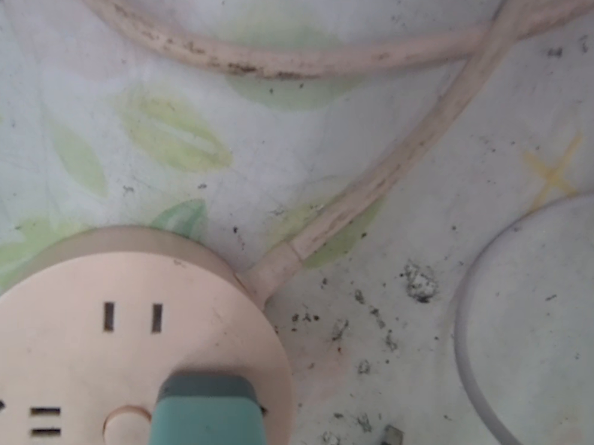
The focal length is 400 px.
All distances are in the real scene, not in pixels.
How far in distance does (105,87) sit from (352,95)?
7.8 centimetres

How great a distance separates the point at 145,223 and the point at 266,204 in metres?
0.041

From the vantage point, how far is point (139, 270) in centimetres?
9.4

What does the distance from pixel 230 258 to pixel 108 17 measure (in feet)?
0.245

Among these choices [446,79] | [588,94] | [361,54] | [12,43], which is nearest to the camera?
[12,43]

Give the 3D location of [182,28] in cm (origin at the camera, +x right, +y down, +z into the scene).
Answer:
(-3.4, -5.2, 11.8)

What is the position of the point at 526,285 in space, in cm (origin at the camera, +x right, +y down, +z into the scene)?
(8.8, 2.5, 18.2)

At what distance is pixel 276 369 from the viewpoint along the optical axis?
112 mm

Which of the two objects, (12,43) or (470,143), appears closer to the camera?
(12,43)

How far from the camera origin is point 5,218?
10.7 cm

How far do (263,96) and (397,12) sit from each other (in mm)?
48

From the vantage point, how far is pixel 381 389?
16.8 cm

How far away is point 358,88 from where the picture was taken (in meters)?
0.142

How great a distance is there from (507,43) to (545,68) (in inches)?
0.84

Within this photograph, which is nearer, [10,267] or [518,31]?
[10,267]

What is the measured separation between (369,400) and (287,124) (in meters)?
0.107

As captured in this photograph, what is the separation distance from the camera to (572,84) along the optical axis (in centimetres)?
17.0

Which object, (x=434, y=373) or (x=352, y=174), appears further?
(x=434, y=373)

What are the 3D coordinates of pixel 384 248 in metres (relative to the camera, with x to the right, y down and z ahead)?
(0.030, 0.010, 0.156)

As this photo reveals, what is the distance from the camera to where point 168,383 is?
0.316 ft

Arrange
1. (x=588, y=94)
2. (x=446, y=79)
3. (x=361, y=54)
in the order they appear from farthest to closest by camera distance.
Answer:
(x=588, y=94)
(x=446, y=79)
(x=361, y=54)

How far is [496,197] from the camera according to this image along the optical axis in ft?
0.554

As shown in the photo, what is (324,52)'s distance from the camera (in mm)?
124
